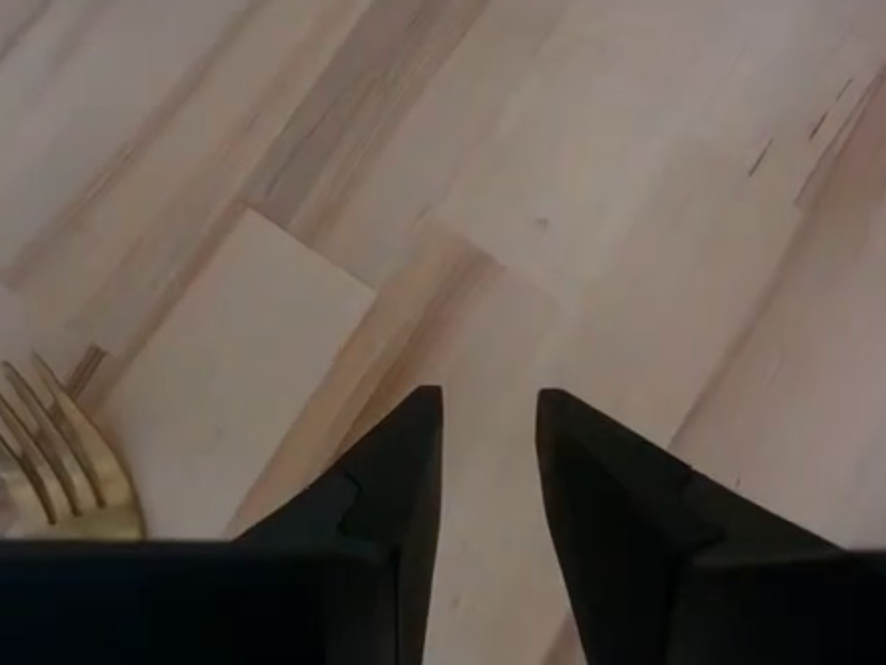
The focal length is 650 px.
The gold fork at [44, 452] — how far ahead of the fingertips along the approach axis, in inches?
1.6 inches.

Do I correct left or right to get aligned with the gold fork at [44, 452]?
Left.

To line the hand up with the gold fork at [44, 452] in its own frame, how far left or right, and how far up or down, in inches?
Left by 4.3 inches and down by 1.3 inches.

